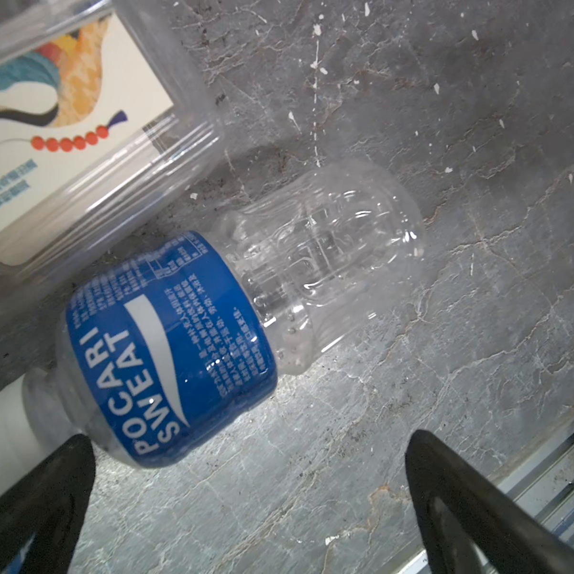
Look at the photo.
What lateral correction lines the TCP up with the blue-labelled bottle at (183, 331), in mm?
For the blue-labelled bottle at (183, 331): 18mm to the left.
Along the line the hand is pointing, how far ahead of the fingertips does the blue-labelled bottle at (183, 331) lie, in mm?
About 10mm, forward only.
